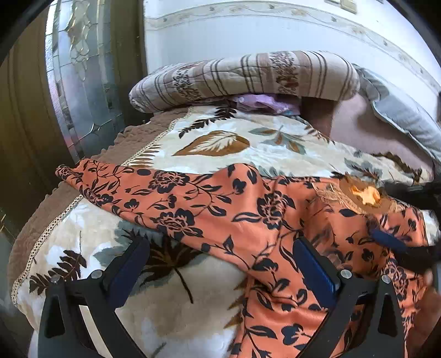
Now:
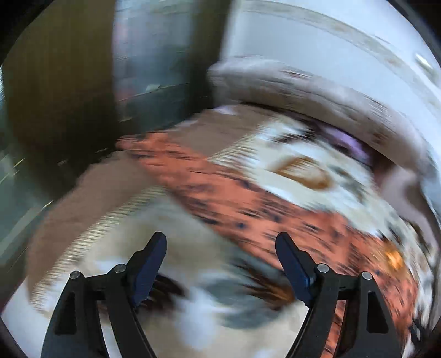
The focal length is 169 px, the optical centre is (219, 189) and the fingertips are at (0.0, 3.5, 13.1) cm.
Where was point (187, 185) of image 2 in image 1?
[95, 188]
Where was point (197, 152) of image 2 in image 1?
[111, 163]
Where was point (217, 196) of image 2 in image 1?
[117, 188]
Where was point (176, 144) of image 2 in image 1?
[95, 163]
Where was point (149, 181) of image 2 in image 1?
[76, 194]
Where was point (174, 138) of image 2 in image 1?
[96, 159]
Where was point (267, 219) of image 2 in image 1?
[156, 193]
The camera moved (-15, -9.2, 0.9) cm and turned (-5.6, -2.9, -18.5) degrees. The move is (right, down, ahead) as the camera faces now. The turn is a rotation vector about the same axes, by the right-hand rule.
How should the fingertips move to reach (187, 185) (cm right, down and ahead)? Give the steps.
Match in image 1: (95, 188)
Lens distortion: too large to triangulate
Depth by eye: about 25.0 cm
Right of the camera: about -4.9 cm
Down from the camera: about -0.6 cm
From the fingertips = (right, down, depth) - fingertips = (-4.9, -0.6, 25.0) - (0.0, 3.5, 13.1) = (-4.9, -4.1, 11.9) cm
Would the fingertips close on that exact spot? no
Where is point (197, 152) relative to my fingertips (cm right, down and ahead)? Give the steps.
Match in image 1: (111, 163)
Lens distortion: too large to triangulate
Depth by eye: about 31.5 cm
Right of the camera = (x - centre x) * depth / focal length = (197 - 219) * 31.5 / 169 = -4.1 cm
Down from the camera = (y - centre y) * depth / focal length = (152 - 189) * 31.5 / 169 = -6.9 cm
From the fingertips = (right, down, depth) - fingertips = (-4.1, -6.9, 31.5) - (0.0, 3.5, 13.1) = (-4.1, -10.4, 18.4) cm
Would the fingertips close on that exact spot? no
